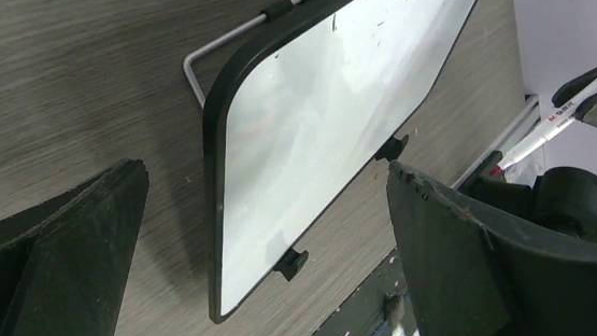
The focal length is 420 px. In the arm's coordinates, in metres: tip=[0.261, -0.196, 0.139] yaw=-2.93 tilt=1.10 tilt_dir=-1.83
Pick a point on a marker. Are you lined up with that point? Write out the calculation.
Marker: pixel (562, 117)
Going straight down, the gripper lands at: (250, 168)
Error right in the picture: about 0.175 m
Error up in the picture: about 0.021 m
Picture right, in the arm's axes = (cos(yaw), sin(yaw)) = (cos(-2.93), sin(-2.93)) = (-0.978, -0.210)
Picture up, in the arm's axes = (-sin(yaw), cos(yaw)) = (0.210, -0.978)
Move = error right * picture right + error up * picture up = 0.175 * (-0.978, -0.210) + 0.021 * (0.210, -0.978) = (-0.167, -0.057) m
Target = tip + move = (0.261, -0.196) + (-0.167, -0.057) = (0.094, -0.253) m
Distance to move = sqrt((-0.167)^2 + (-0.057)^2) = 0.176 m
Lined up (within 0.02 m)? 0.176 >= 0.02, so no
